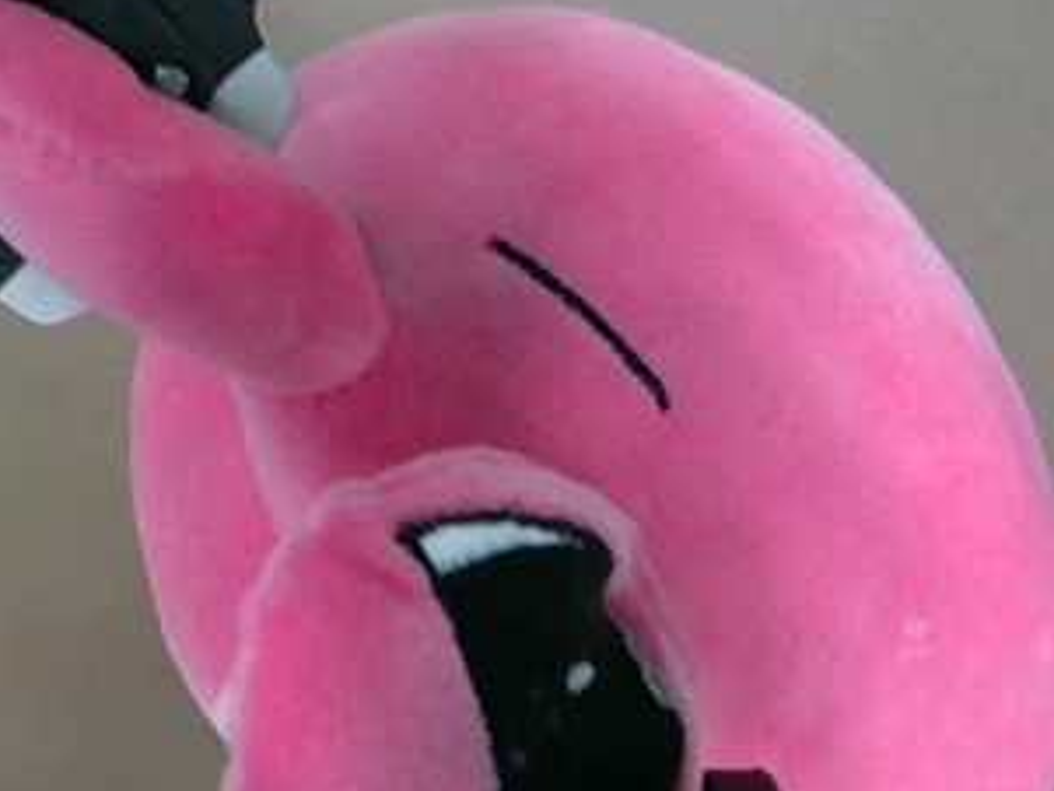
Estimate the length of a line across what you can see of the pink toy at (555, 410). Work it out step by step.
True span ~ 11.5 cm
Edge pixels: (153, 568), (939, 260)
Span in the image = sqrt((939 - 153)**2 + (568 - 260)**2) = 844 px
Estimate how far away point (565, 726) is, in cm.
13.7
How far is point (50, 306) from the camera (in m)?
0.16
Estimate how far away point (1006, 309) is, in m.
0.56
